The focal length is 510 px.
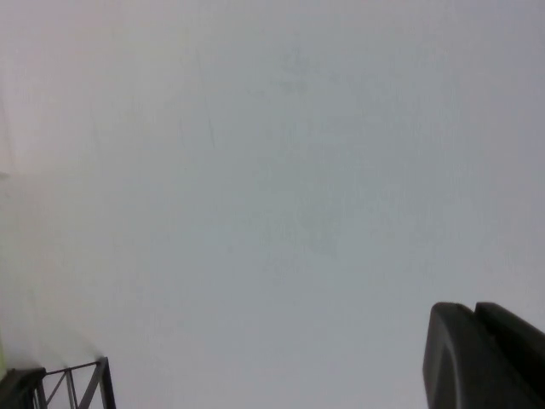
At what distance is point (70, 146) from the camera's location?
19.59 inches

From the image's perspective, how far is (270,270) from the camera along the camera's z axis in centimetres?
51.6

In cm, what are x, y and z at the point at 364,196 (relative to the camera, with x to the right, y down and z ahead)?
(9.4, -1.5, 50.5)

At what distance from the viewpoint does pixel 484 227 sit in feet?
1.672

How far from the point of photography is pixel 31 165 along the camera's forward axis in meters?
0.500

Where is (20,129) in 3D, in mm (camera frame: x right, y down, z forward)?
(-238, -78, 496)

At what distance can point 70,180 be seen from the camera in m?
0.502

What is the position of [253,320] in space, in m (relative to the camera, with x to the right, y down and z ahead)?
(-0.016, 0.111, 0.523)

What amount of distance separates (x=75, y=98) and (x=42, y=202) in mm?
106

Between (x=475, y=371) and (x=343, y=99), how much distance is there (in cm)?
43.1

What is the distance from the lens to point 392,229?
50.9 centimetres

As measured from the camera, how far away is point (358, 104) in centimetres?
49.2

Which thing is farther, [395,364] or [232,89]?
[395,364]

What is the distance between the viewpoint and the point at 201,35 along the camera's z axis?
48.4 centimetres

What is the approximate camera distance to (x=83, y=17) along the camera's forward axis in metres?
0.482

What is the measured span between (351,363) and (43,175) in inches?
14.14

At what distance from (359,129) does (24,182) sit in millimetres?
329

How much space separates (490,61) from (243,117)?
0.239 meters

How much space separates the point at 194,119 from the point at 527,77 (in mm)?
318
